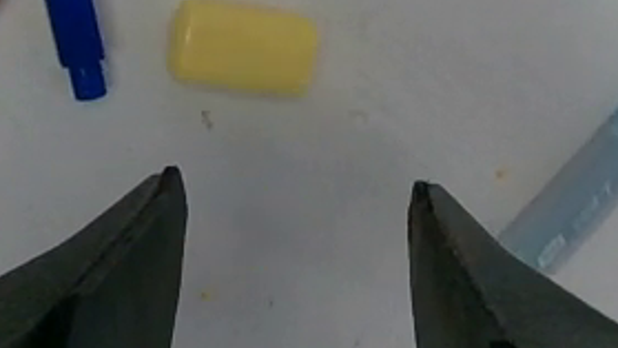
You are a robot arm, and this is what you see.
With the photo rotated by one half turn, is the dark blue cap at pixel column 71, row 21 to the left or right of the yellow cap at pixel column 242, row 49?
Right.
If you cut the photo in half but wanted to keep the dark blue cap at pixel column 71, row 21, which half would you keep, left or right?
Left.
